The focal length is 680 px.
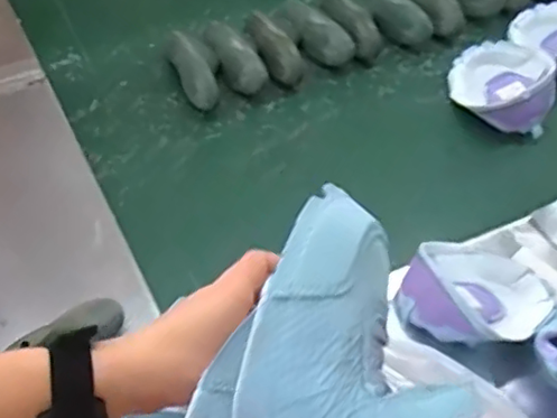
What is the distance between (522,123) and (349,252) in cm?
75.6

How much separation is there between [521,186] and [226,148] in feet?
1.32

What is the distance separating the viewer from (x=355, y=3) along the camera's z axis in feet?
3.67

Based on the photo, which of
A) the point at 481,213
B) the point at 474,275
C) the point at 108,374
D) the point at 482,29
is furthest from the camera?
the point at 482,29

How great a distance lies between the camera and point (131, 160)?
3.068 ft

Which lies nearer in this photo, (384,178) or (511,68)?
(384,178)

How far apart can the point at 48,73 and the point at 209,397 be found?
794 mm

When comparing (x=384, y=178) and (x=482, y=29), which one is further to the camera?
(x=482, y=29)

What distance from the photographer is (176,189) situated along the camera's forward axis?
91.3 centimetres

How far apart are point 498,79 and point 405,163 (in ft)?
0.78

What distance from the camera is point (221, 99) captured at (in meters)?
1.01

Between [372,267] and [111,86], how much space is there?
76.2 centimetres

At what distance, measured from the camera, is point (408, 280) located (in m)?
0.79

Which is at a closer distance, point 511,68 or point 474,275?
point 474,275

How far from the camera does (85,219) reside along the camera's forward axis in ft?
2.67

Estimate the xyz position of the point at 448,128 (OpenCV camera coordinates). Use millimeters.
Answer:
(241, -116, 1031)

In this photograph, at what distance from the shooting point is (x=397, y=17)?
3.662 ft

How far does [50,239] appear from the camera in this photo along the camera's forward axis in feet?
2.64

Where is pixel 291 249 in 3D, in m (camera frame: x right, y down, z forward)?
(0.005, 0.019, 0.326)

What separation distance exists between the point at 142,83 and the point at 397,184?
1.344 feet

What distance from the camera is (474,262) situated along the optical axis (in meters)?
0.83

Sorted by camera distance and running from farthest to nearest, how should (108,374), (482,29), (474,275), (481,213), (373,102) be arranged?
(482,29) > (373,102) > (481,213) > (474,275) > (108,374)

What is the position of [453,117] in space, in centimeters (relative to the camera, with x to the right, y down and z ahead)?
(25.2, -13.4, 105.1)
